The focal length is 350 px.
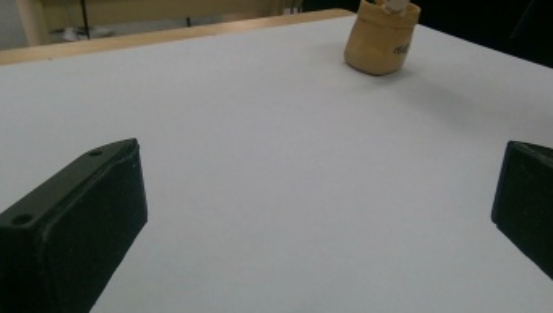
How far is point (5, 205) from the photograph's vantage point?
0.208 m

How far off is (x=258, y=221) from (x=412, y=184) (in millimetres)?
125

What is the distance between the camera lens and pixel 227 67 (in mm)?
405

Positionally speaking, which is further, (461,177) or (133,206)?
(461,177)

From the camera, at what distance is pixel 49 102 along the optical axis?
0.989 ft

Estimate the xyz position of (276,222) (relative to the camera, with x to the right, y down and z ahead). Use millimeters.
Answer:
(0, 41, 220)

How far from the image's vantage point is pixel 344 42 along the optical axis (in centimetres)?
51.5

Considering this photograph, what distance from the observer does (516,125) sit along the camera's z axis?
363 millimetres

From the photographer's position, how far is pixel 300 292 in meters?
0.184

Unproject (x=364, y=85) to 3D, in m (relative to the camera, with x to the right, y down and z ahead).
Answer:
(0.102, -0.083, 0.404)

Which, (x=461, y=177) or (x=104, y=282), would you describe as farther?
(x=461, y=177)

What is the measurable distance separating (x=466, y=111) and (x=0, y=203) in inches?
16.29

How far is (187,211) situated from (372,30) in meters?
0.308

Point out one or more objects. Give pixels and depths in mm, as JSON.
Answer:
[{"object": "little tan pot", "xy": [381, 36], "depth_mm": 403}]

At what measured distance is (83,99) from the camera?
313 millimetres

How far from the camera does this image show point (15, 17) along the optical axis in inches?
90.81

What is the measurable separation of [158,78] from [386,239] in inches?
10.74

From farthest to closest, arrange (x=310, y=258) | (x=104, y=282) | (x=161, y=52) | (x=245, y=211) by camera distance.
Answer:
1. (x=161, y=52)
2. (x=245, y=211)
3. (x=310, y=258)
4. (x=104, y=282)
